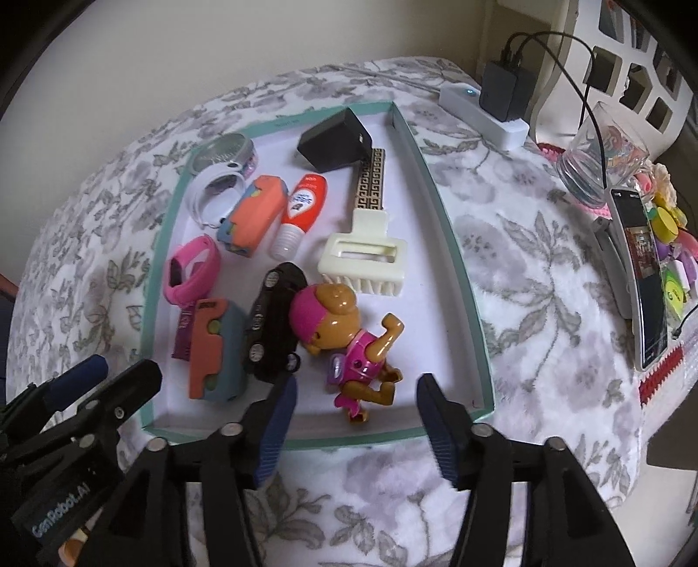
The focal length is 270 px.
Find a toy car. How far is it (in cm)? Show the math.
Location: (273, 319)
Endpoints: (269, 383), (282, 263)
Apparent span = √((282 − 269)² + (383 − 263)²) = 121 px
Real span ≈ 7.2 cm
Distance from the camera = focal length × real span / apparent span = 270 × 7.2 / 121 = 16.1 cm
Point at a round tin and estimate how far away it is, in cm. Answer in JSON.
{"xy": [225, 151], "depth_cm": 22.0}
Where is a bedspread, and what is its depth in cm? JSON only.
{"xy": [524, 271], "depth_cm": 17.8}
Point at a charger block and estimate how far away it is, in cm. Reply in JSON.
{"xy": [336, 142], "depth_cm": 18.5}
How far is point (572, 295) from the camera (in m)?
0.167
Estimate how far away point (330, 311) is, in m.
0.139
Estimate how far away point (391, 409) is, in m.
0.155
